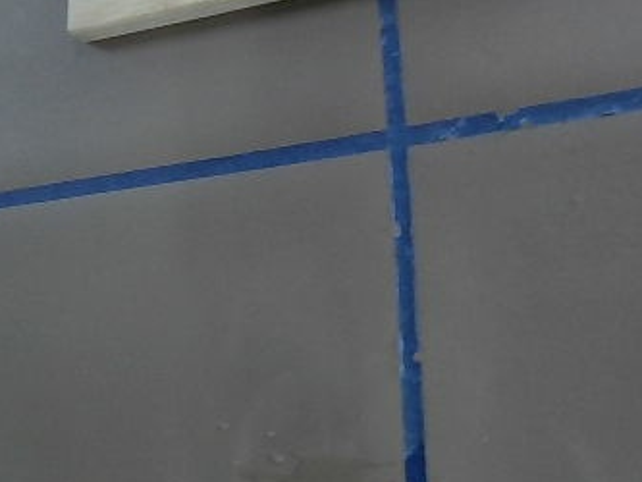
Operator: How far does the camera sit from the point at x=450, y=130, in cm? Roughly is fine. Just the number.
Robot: 42
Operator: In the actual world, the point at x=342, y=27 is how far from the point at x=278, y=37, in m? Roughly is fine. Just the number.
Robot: 0.04
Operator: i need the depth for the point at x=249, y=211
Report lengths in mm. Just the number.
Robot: 459
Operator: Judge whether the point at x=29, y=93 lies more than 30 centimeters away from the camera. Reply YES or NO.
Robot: YES
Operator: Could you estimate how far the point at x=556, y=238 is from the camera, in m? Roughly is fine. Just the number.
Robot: 0.39
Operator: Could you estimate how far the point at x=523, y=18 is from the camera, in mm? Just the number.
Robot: 411
